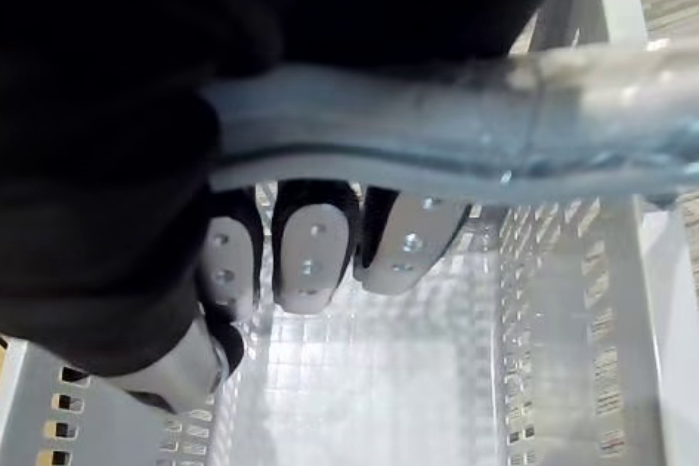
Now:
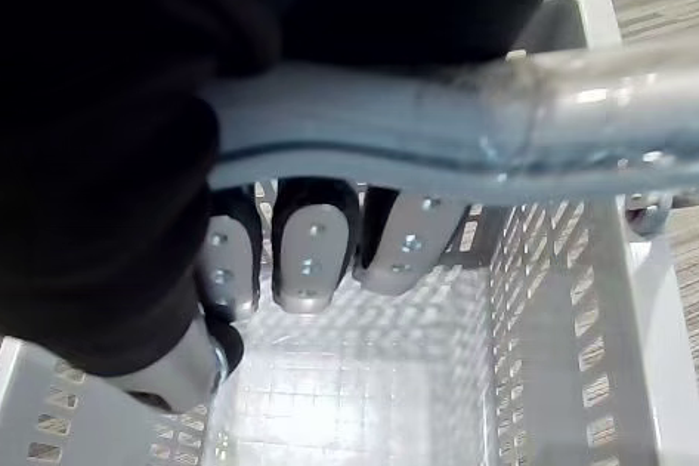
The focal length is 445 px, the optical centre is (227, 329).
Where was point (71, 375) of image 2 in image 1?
hidden
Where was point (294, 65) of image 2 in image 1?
on the gripper
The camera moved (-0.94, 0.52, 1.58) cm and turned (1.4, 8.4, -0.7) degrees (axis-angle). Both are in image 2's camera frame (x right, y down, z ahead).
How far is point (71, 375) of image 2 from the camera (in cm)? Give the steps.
Same point in image 1: hidden, so can't triangulate
Depth ≈ 22.8 cm
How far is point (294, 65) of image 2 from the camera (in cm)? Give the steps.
Same point in image 1: it moves with the camera, so can't triangulate
Depth ≈ 5.8 cm
